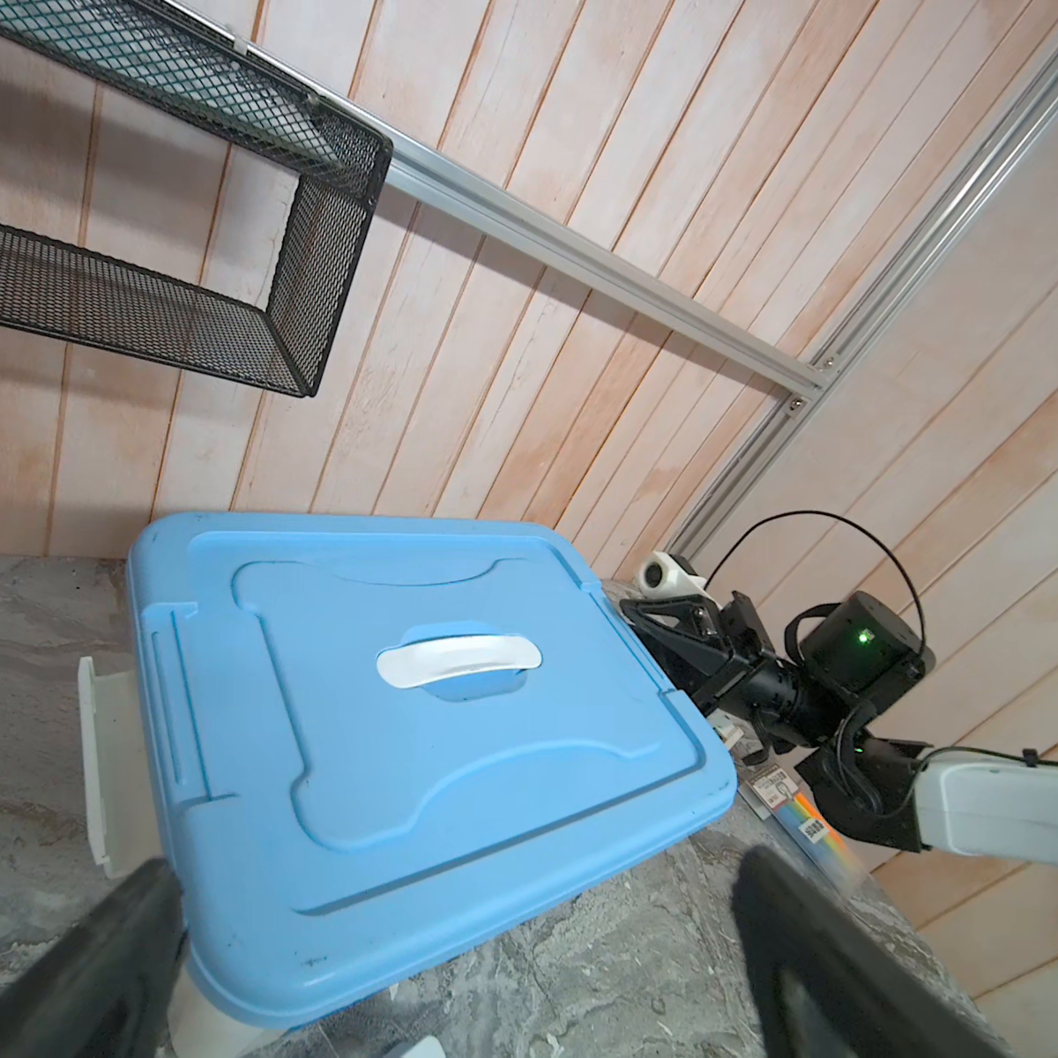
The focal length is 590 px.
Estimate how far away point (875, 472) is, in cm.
77.7
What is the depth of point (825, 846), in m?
0.669
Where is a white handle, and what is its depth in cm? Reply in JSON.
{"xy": [458, 655], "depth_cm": 34.3}
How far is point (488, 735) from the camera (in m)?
0.315
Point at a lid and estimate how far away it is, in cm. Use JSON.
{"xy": [429, 747], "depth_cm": 29.4}
